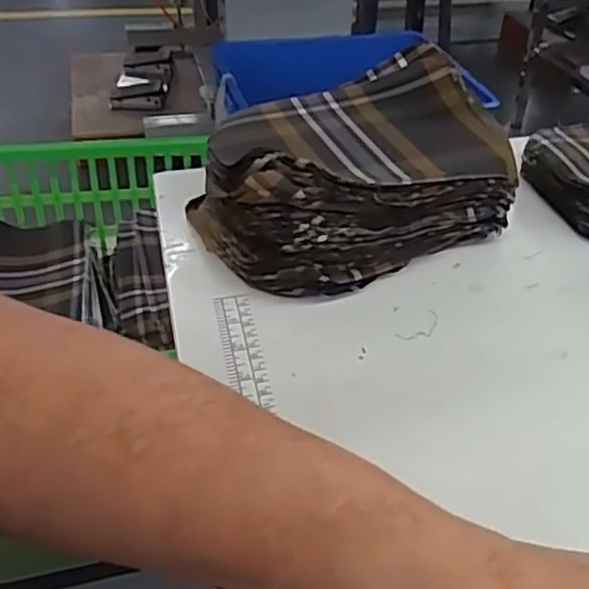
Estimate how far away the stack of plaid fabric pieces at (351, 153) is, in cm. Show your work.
Edge pixels: (204, 243), (503, 128)
Actual span ≈ 23.3 cm
Span in pixels = √((503 − 204)² + (243 − 128)²) = 320 px
Focal length ≈ 700 px
Depth = focal length × actual span ÷ span in pixels = 700 × 23.3 ÷ 320 = 51.0 cm
